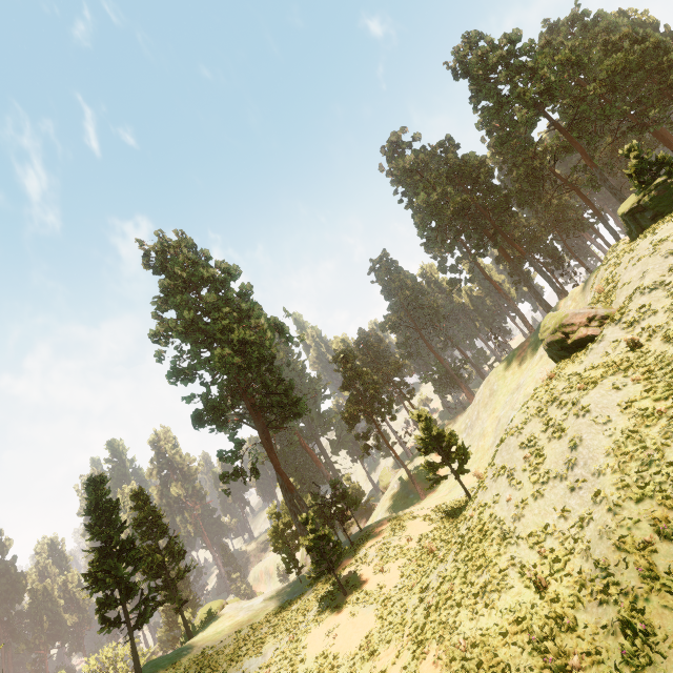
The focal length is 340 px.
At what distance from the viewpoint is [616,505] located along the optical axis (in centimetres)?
1100

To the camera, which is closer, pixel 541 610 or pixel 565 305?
pixel 541 610

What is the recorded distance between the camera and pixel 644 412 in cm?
1241

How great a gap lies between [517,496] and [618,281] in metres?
17.0

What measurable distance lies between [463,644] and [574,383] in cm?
1263

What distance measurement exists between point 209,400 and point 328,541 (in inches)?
683

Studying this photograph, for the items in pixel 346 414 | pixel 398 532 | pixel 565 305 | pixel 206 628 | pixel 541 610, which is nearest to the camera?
pixel 541 610

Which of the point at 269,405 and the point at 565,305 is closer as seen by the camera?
the point at 269,405

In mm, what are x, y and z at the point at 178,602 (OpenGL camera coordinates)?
(-16005, -26853, -34031)

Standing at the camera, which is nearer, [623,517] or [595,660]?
[595,660]

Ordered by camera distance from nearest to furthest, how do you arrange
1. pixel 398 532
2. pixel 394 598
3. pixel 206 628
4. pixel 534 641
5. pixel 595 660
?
pixel 595 660, pixel 534 641, pixel 394 598, pixel 398 532, pixel 206 628

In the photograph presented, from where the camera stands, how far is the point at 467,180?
50.8 meters

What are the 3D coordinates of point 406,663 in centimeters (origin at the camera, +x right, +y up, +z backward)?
(289, -1349, -1391)

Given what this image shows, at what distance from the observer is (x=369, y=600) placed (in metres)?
21.7

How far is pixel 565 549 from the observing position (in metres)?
12.1

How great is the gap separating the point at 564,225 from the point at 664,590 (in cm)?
6270

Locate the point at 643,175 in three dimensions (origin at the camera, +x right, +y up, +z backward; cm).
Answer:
(2213, 1165, -2430)

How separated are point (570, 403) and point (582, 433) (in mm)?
2548

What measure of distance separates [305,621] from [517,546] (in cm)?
1859

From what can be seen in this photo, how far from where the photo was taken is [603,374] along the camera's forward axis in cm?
1541

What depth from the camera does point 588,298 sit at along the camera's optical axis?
114 ft

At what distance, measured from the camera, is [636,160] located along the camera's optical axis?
78.4 feet

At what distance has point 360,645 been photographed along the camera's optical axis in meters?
18.5
